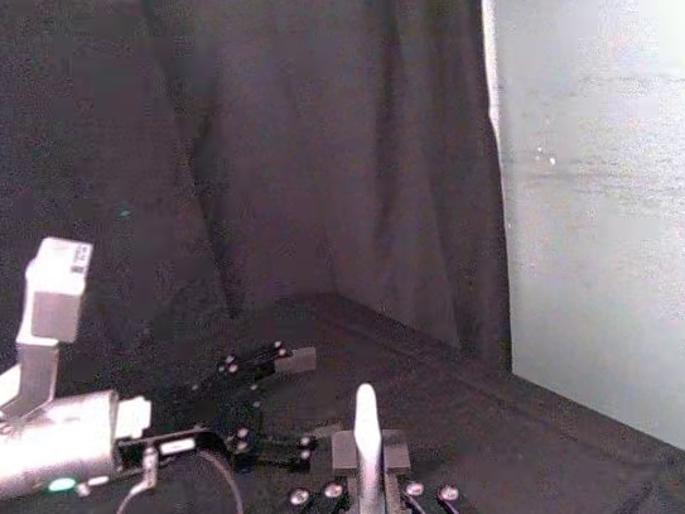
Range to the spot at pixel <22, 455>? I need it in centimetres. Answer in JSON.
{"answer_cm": 30.3}
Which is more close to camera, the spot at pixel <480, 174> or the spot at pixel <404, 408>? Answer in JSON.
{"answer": "spot at pixel <404, 408>"}
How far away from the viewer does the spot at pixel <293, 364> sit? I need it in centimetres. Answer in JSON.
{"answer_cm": 40.8}
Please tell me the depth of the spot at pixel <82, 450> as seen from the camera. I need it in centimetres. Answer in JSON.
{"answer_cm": 31.4}
